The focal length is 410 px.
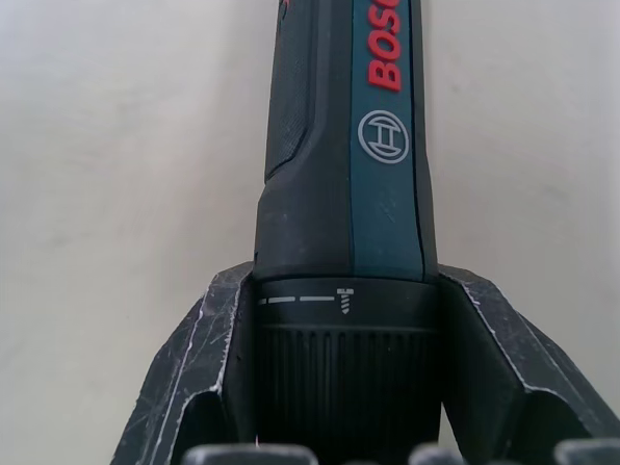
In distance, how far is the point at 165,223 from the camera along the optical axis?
0.365 ft

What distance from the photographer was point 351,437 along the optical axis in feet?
0.233

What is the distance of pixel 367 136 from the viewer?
80 millimetres

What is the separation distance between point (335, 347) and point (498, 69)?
9.3cm

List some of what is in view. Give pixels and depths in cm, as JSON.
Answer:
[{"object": "black barrel", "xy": [342, 138], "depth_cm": 7.9}]

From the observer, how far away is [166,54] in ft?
0.407

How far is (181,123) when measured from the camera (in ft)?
0.388

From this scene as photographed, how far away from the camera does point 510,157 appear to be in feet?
0.353

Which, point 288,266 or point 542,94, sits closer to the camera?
point 288,266

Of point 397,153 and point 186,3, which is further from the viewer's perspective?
point 186,3

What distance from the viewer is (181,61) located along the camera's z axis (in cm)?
12.3

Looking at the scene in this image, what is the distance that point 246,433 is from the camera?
6.7 cm

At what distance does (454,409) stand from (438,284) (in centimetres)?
2.4

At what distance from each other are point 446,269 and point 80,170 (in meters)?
0.103

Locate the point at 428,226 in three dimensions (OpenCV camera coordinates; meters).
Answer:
(0.023, -0.001, 0.081)

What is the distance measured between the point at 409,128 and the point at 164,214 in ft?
0.224

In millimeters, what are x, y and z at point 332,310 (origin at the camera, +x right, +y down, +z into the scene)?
(4, 14, 73)
